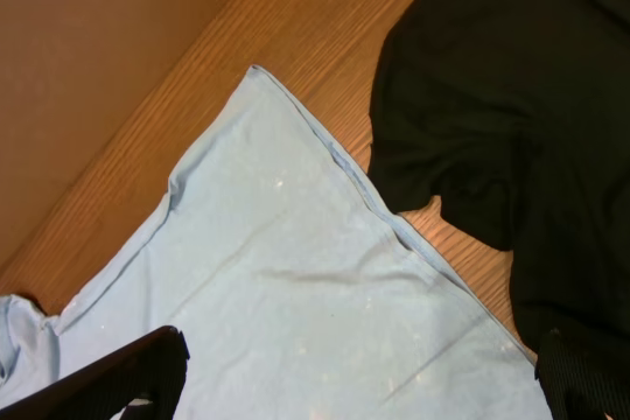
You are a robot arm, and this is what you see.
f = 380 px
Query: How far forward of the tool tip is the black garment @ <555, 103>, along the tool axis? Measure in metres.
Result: about 0.292 metres
